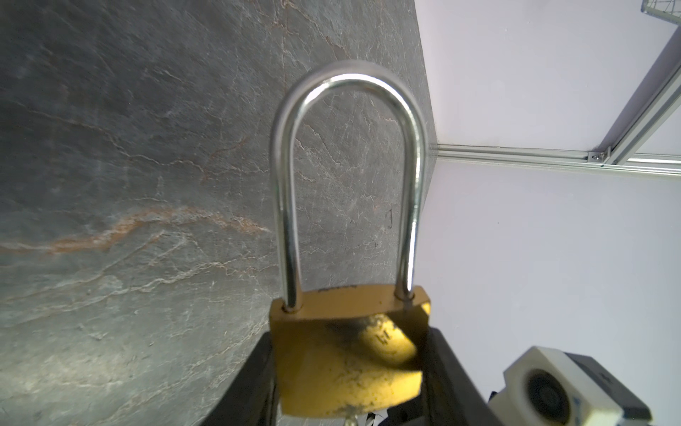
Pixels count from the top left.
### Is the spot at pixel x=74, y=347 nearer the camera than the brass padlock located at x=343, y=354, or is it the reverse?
the brass padlock located at x=343, y=354

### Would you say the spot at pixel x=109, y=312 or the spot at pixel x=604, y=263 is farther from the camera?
the spot at pixel x=604, y=263

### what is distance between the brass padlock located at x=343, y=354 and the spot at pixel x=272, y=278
15.4 centimetres

